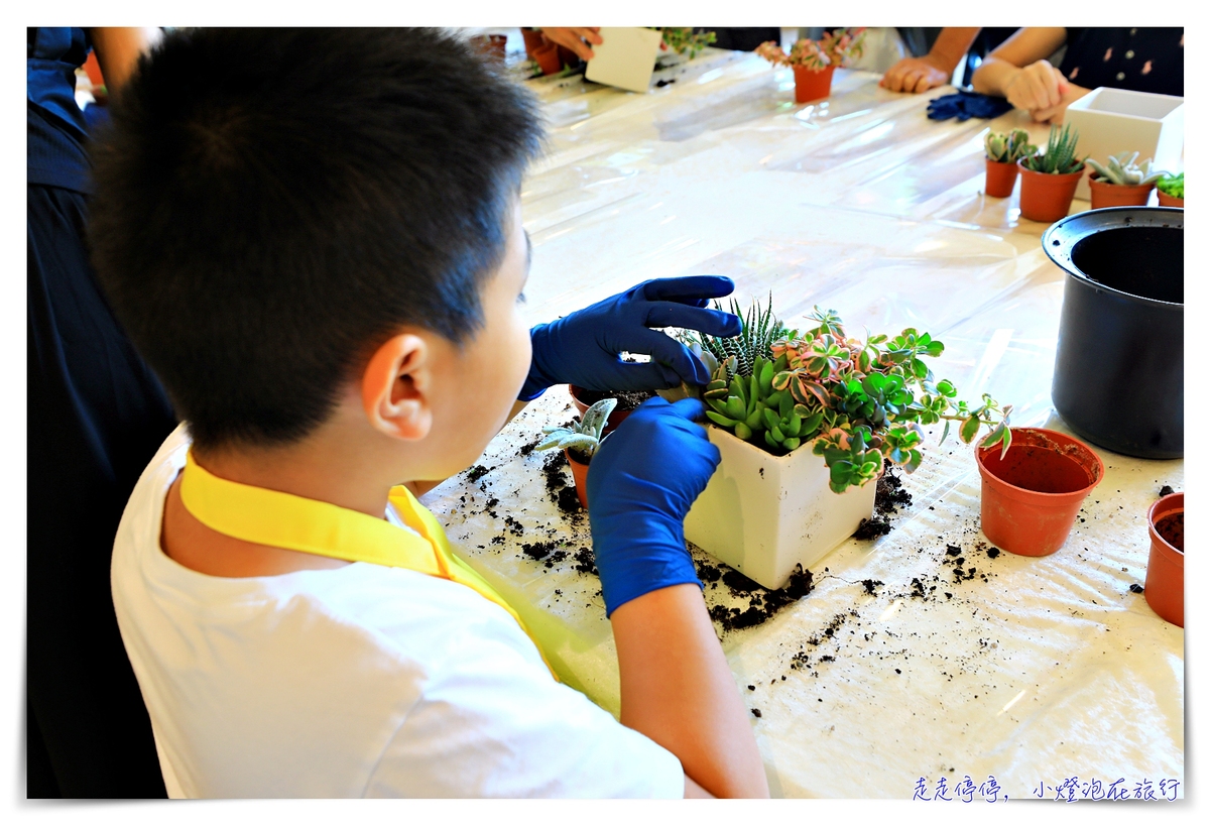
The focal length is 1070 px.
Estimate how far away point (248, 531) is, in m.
0.56
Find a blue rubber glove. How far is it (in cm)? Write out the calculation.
Location: (646, 497)
Edge pixels: (610, 613), (668, 403)
Size in the image = √((668 − 610)² + (613 − 403)²) = 218 px
Real size ≈ 14.1 cm
Depth = focal length × real size ÷ size in the image = 1070 × 14.1 ÷ 218 = 69.2 cm
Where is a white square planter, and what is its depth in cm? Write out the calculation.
Location: (772, 509)
Edge pixels: (692, 507), (869, 516)
Size in the image = √((869 − 692)² + (516 − 507)²) = 177 px
Real size ≈ 12.2 cm
Depth = focal length × real size ÷ size in the image = 1070 × 12.2 ÷ 177 = 73.8 cm
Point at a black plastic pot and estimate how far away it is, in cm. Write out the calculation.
Location: (1121, 328)
Edge pixels: (1114, 210), (1126, 454)
Size in the image = √((1126 − 1114)² + (454 − 210)²) = 244 px
Real size ≈ 19.0 cm
Depth = focal length × real size ÷ size in the image = 1070 × 19.0 ÷ 244 = 83.3 cm
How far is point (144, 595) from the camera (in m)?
0.57
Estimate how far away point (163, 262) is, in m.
0.51
